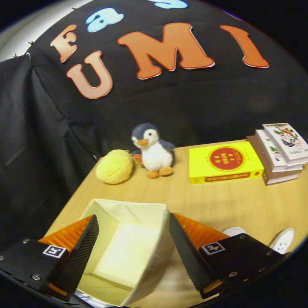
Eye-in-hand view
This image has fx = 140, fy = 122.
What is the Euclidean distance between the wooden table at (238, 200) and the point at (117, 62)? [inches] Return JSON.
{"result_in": 33.6}
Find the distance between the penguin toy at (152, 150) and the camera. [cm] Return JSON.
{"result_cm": 51.3}
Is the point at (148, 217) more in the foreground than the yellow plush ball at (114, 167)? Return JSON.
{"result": true}
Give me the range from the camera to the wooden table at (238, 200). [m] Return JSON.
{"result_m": 0.341}
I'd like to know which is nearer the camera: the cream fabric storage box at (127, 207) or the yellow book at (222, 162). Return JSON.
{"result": "cream fabric storage box"}
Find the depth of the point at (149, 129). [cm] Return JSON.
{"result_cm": 49.6}
